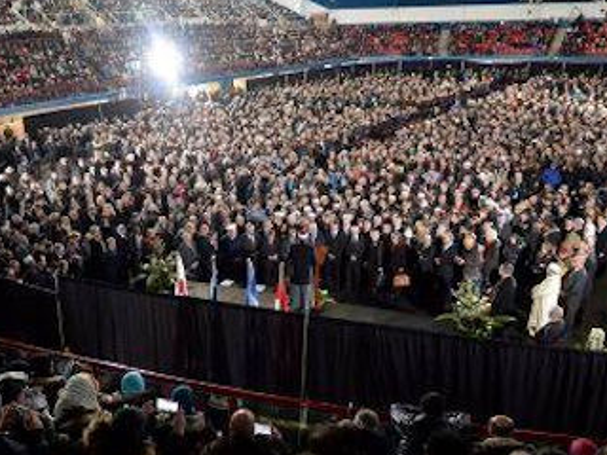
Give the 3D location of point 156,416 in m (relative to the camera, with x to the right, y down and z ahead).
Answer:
(-1.20, 1.53, 5.07)

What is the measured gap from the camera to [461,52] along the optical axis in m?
41.1

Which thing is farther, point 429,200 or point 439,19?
point 439,19

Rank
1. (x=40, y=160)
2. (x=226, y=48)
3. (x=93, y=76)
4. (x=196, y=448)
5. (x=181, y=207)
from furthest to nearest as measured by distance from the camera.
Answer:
(x=226, y=48) > (x=93, y=76) > (x=40, y=160) > (x=181, y=207) > (x=196, y=448)

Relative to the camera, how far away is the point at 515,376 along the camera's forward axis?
23.7 ft

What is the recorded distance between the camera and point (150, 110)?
77.1ft

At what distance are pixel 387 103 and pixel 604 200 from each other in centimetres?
1372

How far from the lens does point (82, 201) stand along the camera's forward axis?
561 inches

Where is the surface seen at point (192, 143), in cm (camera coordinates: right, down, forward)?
(-337, -256, 1888)

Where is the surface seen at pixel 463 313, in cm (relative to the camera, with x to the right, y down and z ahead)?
(249, 134, 983)

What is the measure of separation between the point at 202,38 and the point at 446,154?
77.4 ft

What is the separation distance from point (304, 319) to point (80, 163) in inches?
452

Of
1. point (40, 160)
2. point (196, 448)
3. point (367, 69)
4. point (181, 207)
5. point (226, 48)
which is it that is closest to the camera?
point (196, 448)

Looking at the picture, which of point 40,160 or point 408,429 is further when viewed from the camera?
point 40,160

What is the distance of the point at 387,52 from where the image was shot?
43.2 m

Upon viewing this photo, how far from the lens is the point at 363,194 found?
1489 cm

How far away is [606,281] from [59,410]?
471 inches

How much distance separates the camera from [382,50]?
43561mm

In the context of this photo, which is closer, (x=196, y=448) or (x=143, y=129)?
(x=196, y=448)

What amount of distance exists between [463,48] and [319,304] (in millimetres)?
33645

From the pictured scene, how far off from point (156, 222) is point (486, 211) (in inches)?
275

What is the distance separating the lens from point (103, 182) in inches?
627

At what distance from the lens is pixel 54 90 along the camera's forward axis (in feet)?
79.6
